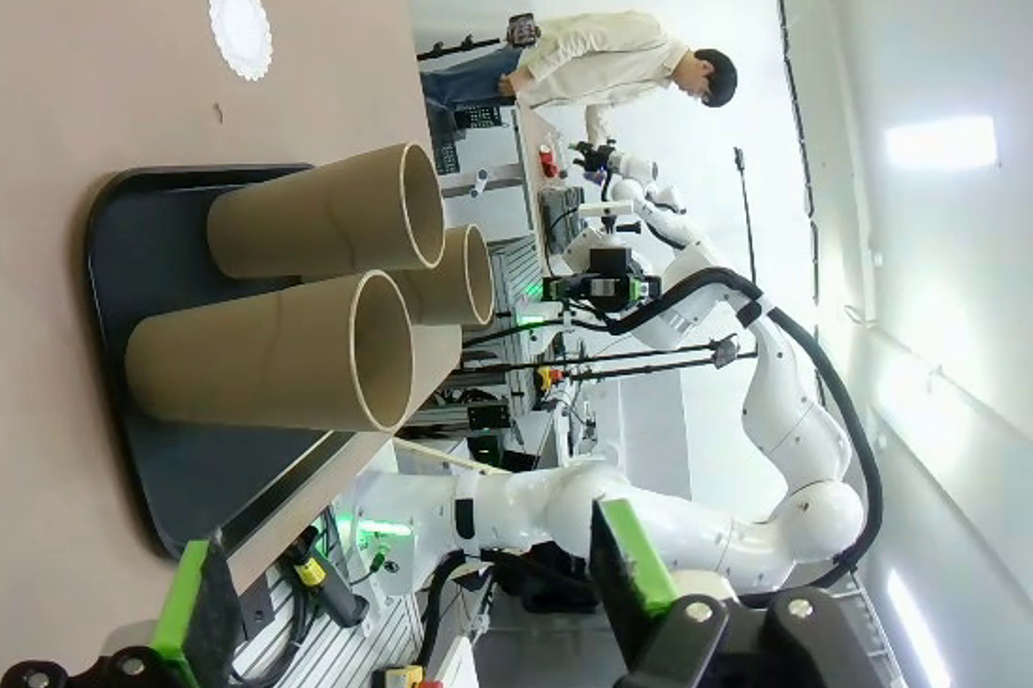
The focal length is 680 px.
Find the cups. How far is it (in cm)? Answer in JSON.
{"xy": [281, 359], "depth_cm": 33.4}
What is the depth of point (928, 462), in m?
2.54
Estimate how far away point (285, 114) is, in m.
0.61
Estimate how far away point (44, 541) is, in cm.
29.6
